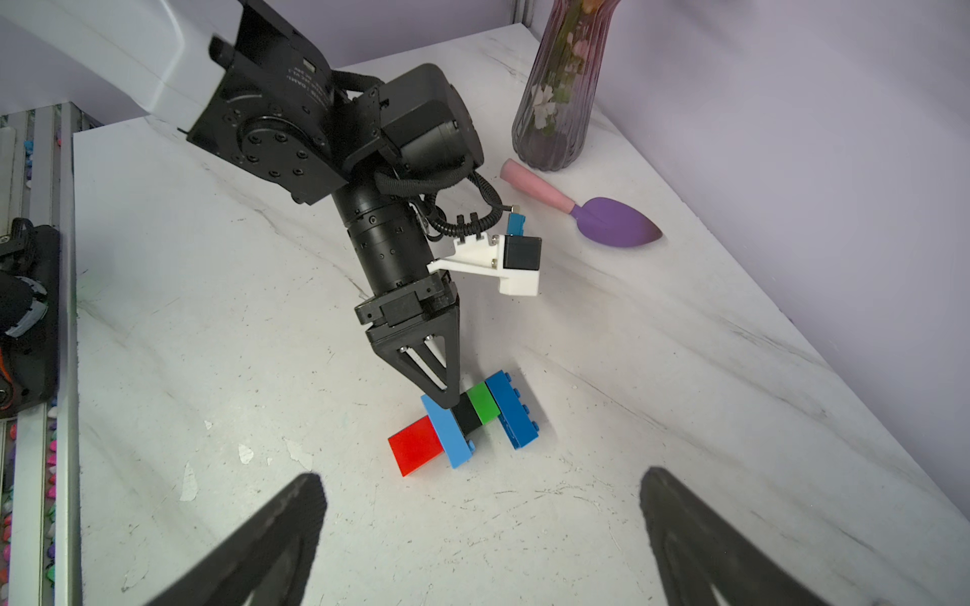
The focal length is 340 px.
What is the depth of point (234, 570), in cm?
6.5
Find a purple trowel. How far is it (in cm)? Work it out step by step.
Position in the image: (611, 223)
Edge pixels: (508, 182), (655, 240)
Size in the image = √((655 - 508)² + (240 - 182)²) = 158 px
Real size ≈ 19.8 cm
Depth = focal length · real size / size in the image = 340 · 19.8 / 158 = 42.6 cm
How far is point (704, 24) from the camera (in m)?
0.40
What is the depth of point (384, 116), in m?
0.22
